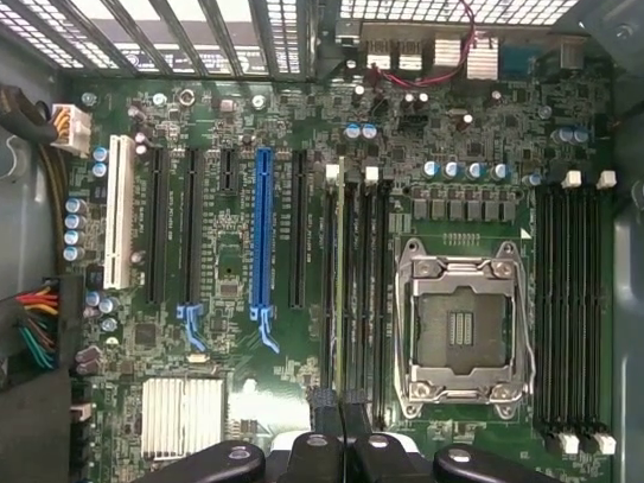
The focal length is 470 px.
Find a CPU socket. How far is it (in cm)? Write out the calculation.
Pixel: (461, 345)
Opposite edges: (462, 402), (464, 256)
Size in pixels = √((464 - 462)² + (402 - 256)²) = 146 px
Actual size ≈ 8.3 cm
Depth = focal length · actual size / size in pixels = 470 · 8.3 / 146 = 26.7 cm
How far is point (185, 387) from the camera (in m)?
0.262
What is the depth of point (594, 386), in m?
0.267
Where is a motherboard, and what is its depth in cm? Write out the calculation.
Pixel: (282, 241)
Opposite edges: (85, 278), (611, 278)
Size in pixels = 611 - 85 = 526 px
Actual size ≈ 30.6 cm
Depth = focal length · actual size / size in pixels = 470 · 30.6 / 526 = 27.3 cm
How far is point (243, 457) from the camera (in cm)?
9.6
